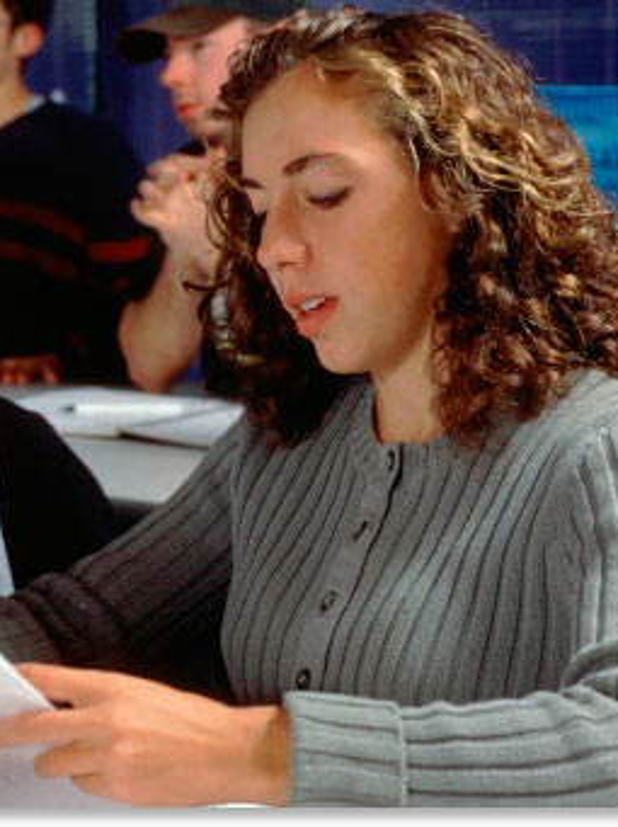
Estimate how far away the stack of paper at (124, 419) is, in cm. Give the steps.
Opposite edges: (9, 398), (234, 421)
Real size: about 17.7 cm
Apparent size = sqrt((234 - 9)^2 + (421 - 398)^2) = 226 px
Focal length: about 2880 px
Distance = focal length * real size / apparent size = 2880 * 17.7 / 226 = 225.6 cm
